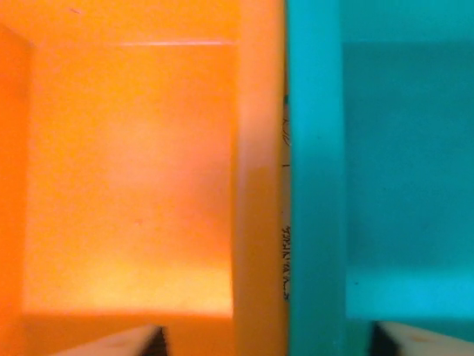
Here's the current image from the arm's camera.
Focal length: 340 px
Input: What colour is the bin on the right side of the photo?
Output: The bin on the right is teal.
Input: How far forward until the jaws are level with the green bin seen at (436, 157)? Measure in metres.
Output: 0.067 m
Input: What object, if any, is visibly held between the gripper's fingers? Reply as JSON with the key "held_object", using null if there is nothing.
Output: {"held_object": null}
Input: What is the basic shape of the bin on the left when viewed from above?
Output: The bin on the left looks rectangular.
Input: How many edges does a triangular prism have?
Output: A triangular prism has nine edges.
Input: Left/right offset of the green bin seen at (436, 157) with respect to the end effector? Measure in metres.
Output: 0.071 m to the right
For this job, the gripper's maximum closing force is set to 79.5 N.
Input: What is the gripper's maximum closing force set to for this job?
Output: The maximum closing force is set to 79.5 N.
